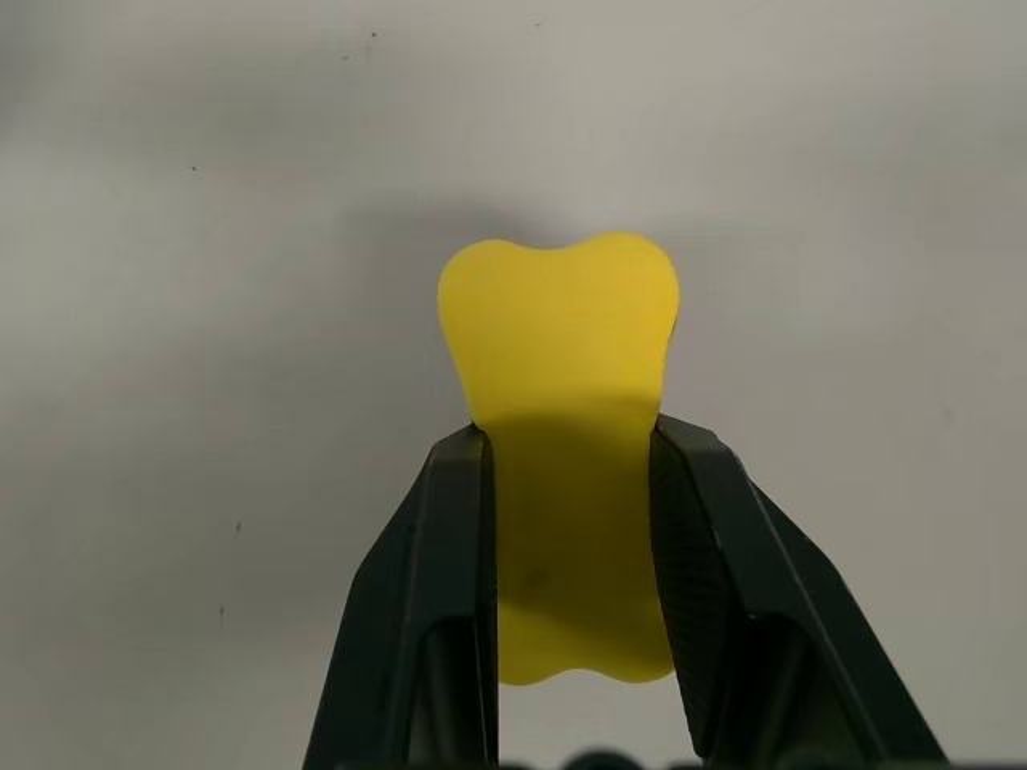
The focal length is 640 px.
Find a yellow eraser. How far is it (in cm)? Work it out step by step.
Location: (557, 332)
Edges: (557, 249), (568, 667)
Span in pixels = sqrt((568 - 557)^2 + (667 - 249)^2) = 418 px
Actual span: about 6.1 cm
Depth = focal length * actual span / span in pixels = 640 * 6.1 / 418 = 9.3 cm
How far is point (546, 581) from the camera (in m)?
0.091
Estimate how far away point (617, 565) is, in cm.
9.1
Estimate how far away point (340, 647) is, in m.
0.061
